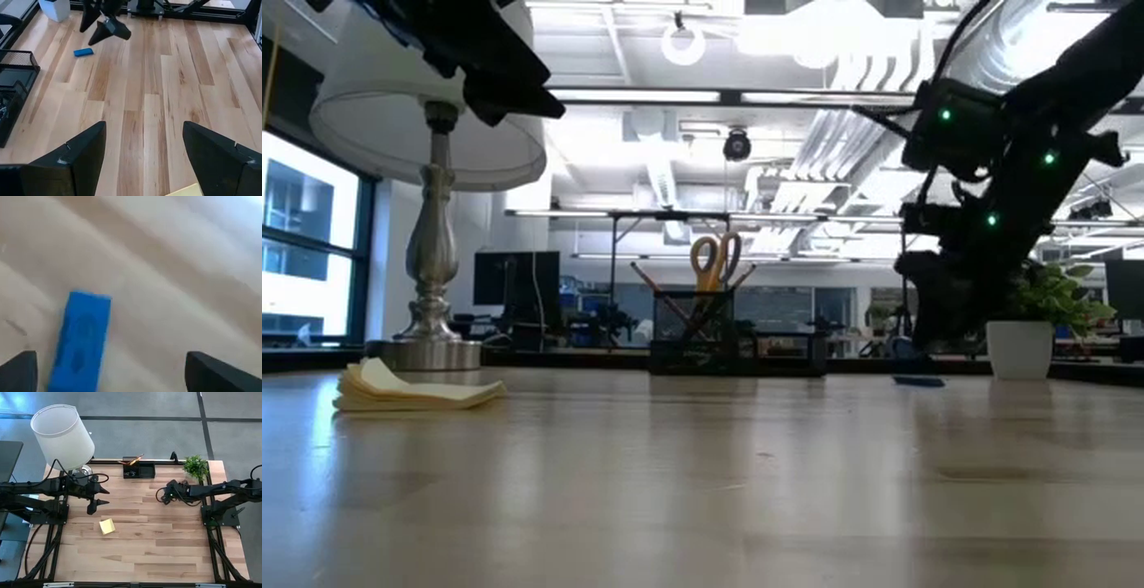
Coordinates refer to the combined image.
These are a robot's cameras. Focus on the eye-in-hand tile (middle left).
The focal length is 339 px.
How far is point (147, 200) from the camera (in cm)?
18.2
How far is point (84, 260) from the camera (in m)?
0.165
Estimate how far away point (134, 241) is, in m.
0.173
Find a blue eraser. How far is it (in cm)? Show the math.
Pixel: (79, 348)
Edge pixels: (58, 346), (103, 355)
Span in pixels = √((103 − 58)² + (355 − 346)²) = 46 px
Physical span ≈ 2.0 cm
Distance = focal length × physical span ÷ span in pixels = 339 × 2.0 ÷ 46 = 14.7 cm
